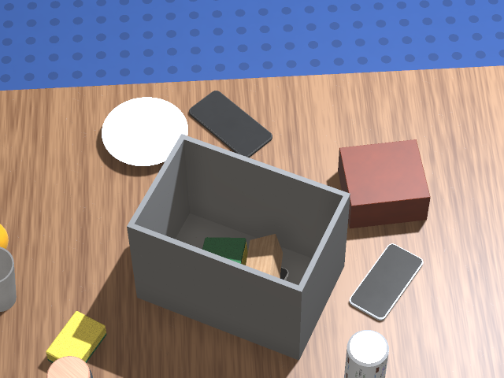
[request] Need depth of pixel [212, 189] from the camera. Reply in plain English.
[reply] The estimated depth of pixel [212, 189] from the camera is 2.47m.
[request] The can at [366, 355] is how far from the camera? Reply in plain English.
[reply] The z-distance from the camera to the can at [366, 355] is 2.26m.
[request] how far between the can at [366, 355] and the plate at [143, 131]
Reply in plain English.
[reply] The real-world distance between the can at [366, 355] and the plate at [143, 131] is approximately 0.66m.
